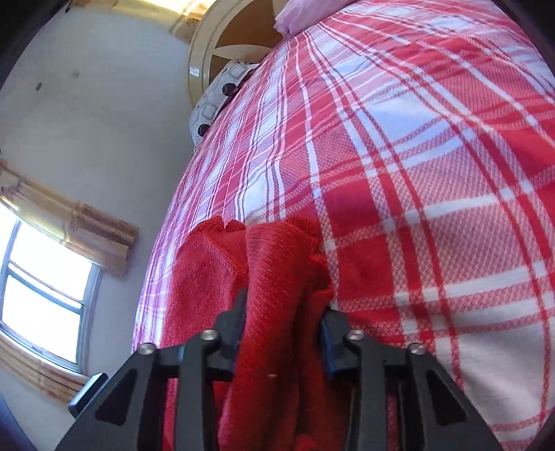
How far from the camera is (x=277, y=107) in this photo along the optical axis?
308 mm

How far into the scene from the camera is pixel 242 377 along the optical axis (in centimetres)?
6.9

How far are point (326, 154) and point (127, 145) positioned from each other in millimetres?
2138

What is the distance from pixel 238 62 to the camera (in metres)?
0.87

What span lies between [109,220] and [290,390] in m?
1.72

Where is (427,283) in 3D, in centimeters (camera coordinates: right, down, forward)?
(6.3, 1.9, 7.4)

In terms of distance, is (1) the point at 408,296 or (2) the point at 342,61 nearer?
(1) the point at 408,296

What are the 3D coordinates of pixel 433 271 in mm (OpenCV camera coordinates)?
(65, 14, 73)

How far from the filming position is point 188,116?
1512 mm

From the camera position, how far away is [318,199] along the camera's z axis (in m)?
0.14

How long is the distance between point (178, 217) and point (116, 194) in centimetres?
137.3

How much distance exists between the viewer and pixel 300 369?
83mm

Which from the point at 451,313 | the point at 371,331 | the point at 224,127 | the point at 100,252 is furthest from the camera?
the point at 100,252

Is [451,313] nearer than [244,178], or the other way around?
[451,313]

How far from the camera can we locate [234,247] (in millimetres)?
157

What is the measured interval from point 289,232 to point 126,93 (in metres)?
2.19

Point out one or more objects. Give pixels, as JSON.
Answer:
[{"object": "cream headboard", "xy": [208, 52]}, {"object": "curtained window", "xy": [38, 288]}]

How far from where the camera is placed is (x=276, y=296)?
89 millimetres
